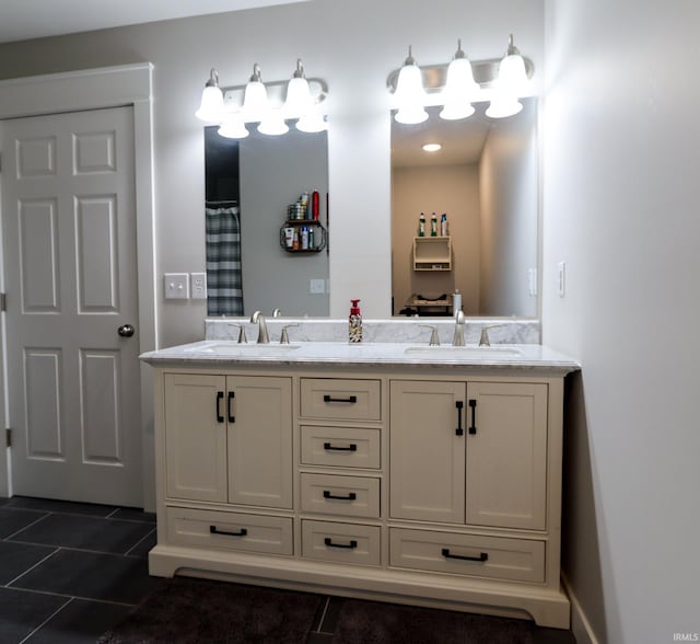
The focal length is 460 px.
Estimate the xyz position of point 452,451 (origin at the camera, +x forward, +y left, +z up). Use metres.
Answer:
(1.53, -0.34, -0.43)

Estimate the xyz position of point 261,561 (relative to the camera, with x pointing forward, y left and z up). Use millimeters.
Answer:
(1667, 318, -864)

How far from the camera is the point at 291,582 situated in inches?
65.2

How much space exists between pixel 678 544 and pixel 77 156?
277cm

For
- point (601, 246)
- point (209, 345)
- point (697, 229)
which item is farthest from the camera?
point (209, 345)

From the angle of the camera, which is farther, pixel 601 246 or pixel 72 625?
pixel 72 625

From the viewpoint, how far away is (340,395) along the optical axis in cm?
160

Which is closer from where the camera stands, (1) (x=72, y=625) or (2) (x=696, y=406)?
(2) (x=696, y=406)

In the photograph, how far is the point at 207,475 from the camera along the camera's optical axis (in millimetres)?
1725

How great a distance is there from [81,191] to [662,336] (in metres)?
2.52

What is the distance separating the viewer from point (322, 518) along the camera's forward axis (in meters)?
1.62

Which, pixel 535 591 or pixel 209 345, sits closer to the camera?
pixel 535 591

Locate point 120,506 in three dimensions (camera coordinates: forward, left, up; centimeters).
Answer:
(236, 117, -94)

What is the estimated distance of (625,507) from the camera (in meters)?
1.10

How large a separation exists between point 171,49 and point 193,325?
4.36ft

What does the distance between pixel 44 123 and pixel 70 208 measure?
47 centimetres

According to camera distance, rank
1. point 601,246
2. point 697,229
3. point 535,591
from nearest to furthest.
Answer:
point 697,229 < point 601,246 < point 535,591

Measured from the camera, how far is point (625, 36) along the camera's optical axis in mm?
1075

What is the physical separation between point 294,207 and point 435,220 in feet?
2.13

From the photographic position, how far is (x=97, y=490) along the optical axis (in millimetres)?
2385

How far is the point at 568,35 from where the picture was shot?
156 centimetres

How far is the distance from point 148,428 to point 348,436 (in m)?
1.20

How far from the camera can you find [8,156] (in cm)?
242
